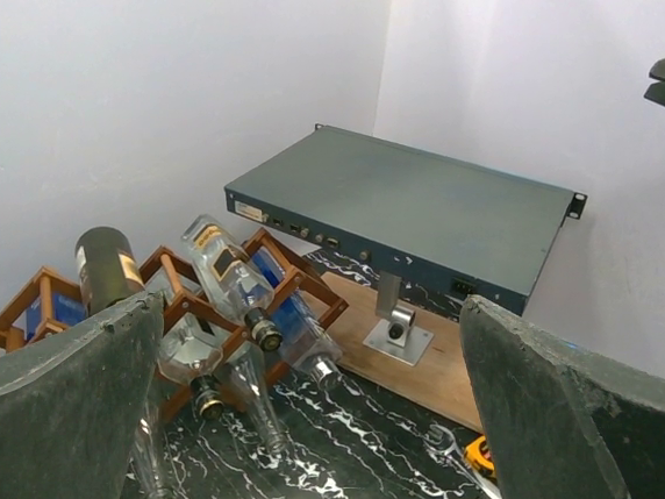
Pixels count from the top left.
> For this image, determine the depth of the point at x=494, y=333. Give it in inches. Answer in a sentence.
The range from the camera to the point at x=494, y=333 is 4.9 in.
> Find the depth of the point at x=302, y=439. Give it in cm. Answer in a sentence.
The distance from the camera to the point at x=302, y=439 is 73.2 cm.
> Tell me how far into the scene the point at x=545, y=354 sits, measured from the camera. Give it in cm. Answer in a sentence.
From the lens, the point at x=545, y=354 is about 9.8 cm away.
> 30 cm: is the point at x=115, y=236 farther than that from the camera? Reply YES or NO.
YES
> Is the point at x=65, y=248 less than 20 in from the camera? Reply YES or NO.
NO
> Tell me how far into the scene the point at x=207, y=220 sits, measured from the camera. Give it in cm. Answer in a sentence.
From where the picture was taken, the point at x=207, y=220 is about 75.7 cm away.
